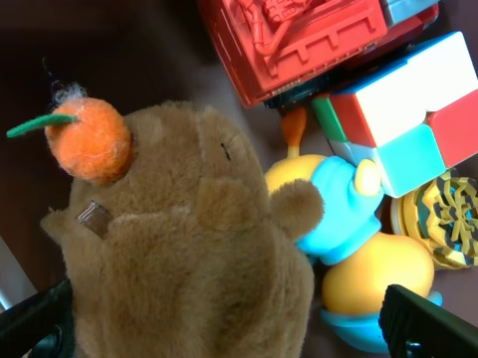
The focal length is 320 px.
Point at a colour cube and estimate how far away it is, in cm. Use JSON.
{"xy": [414, 110], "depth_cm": 12.7}
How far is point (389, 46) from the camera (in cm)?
13.2
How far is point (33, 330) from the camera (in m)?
0.072
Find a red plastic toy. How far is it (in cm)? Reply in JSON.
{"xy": [293, 41], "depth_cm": 10.0}
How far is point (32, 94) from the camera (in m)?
0.138
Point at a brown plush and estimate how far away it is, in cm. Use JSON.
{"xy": [190, 248], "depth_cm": 8.2}
